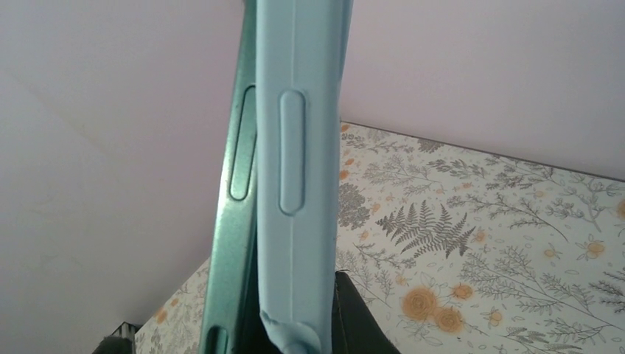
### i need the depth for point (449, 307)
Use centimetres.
Around 38.5 cm

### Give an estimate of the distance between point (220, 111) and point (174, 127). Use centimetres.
Around 10.8 cm

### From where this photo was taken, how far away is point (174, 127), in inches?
Around 26.9 in

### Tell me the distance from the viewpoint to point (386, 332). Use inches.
Around 16.0 in

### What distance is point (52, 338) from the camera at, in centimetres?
Around 68.2 cm

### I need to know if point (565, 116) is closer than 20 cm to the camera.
No

